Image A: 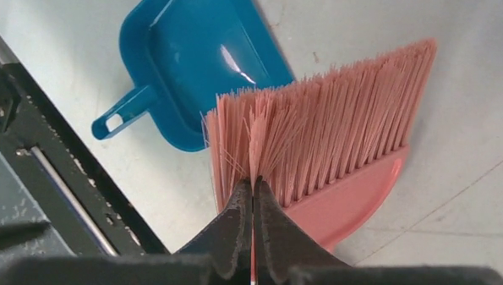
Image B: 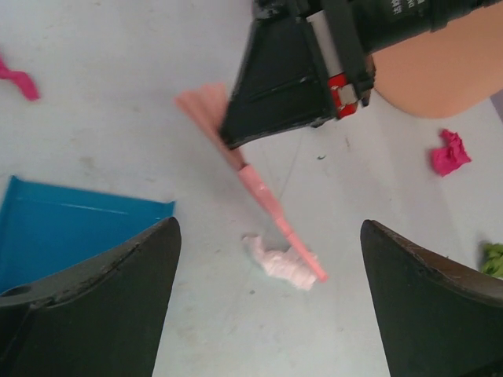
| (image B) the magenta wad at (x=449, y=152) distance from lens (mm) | 445 |
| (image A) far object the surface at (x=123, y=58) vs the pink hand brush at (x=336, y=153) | surface at (x=123, y=58) |
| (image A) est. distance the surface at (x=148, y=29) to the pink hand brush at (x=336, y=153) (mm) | 202 |
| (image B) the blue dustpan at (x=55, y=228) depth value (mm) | 278 |
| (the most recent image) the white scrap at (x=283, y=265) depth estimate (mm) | 310 |
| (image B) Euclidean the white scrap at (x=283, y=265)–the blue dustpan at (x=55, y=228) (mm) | 192 |
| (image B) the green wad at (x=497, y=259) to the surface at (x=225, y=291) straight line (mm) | 330 |
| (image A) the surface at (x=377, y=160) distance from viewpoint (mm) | 190 |
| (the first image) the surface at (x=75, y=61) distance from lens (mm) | 355 |
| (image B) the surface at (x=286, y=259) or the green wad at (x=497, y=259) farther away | green wad at (x=497, y=259) |
